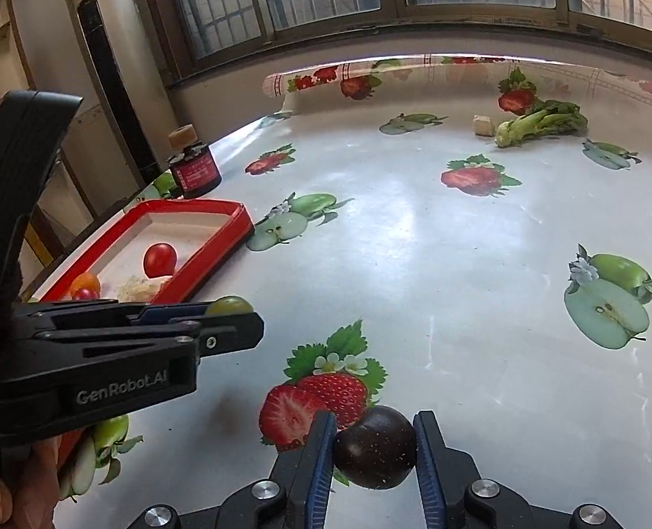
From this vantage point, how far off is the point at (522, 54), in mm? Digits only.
925
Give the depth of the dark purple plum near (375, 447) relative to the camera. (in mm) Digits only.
100
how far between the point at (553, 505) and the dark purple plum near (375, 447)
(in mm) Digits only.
90
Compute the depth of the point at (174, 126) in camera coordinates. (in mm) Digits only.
1861
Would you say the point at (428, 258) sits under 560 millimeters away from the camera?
yes
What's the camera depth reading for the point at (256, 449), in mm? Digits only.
164
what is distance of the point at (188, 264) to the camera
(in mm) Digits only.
262
